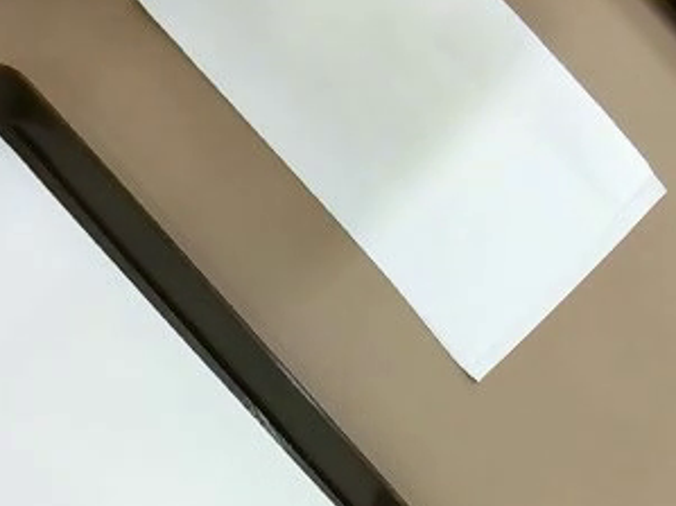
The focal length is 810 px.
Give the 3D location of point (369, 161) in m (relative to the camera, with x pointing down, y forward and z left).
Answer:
(-0.054, 0.481, -0.019)

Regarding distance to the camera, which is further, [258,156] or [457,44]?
[457,44]

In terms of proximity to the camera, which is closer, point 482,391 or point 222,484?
point 222,484

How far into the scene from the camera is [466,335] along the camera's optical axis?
46.4 cm

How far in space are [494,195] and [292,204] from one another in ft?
0.423

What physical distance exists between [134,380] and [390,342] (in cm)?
14.2

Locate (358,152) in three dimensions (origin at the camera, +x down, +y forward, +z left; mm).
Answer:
(-60, 481, -13)

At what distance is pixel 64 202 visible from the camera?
0.416m

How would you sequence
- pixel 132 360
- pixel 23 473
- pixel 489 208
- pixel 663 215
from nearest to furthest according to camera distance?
pixel 23 473 → pixel 132 360 → pixel 489 208 → pixel 663 215

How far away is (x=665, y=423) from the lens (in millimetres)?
489

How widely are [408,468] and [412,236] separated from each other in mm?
133

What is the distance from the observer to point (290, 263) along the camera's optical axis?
0.447 metres

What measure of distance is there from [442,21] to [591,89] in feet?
0.382

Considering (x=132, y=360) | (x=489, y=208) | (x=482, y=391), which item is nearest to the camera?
(x=132, y=360)

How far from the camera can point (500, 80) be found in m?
0.530

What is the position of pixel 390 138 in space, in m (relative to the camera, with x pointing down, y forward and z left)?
(-0.069, 0.490, -0.032)

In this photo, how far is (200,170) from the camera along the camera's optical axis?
449 mm

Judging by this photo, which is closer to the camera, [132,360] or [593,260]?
[132,360]

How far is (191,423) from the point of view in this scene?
0.399 metres

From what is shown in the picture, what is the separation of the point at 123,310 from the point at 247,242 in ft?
0.259

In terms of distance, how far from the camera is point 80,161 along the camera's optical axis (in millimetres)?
419

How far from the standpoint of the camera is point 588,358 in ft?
1.591

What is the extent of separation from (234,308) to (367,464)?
0.341ft
